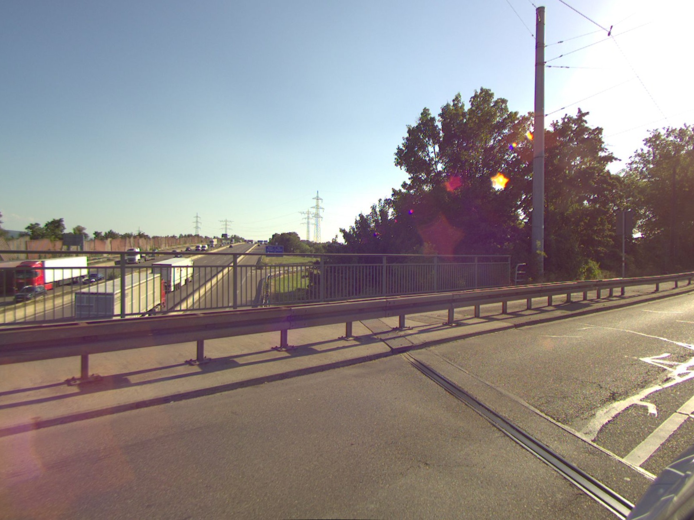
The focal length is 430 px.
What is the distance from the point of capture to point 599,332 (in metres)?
8.91

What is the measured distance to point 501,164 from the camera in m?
23.8

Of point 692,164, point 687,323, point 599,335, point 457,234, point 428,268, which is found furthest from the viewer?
point 692,164

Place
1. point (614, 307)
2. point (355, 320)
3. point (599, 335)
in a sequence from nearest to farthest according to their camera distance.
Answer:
point (355, 320) < point (599, 335) < point (614, 307)

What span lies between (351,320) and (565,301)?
9400 mm

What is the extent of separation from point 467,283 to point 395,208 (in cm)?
779

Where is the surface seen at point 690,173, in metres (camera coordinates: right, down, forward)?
(41.65, -10.17, 53.38)

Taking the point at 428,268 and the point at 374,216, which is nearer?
the point at 428,268

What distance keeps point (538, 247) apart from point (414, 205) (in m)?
6.17

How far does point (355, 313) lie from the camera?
7026 millimetres

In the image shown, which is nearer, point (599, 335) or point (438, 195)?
point (599, 335)

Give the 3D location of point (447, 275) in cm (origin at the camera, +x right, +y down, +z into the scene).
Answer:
(388, 57, 1666)

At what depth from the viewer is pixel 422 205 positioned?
22174 mm

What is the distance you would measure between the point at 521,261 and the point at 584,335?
439 inches

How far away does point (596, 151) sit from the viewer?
2808 cm

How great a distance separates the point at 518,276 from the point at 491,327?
1039 centimetres

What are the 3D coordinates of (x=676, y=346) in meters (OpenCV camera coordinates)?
(5.69, 1.44, 7.63)

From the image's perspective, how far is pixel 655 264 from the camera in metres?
36.1

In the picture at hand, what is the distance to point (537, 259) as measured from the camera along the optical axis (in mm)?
19743

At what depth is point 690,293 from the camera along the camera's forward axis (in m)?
19.7

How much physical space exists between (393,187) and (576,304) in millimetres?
15658

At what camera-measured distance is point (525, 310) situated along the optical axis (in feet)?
37.5

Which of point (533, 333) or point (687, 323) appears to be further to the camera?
point (687, 323)
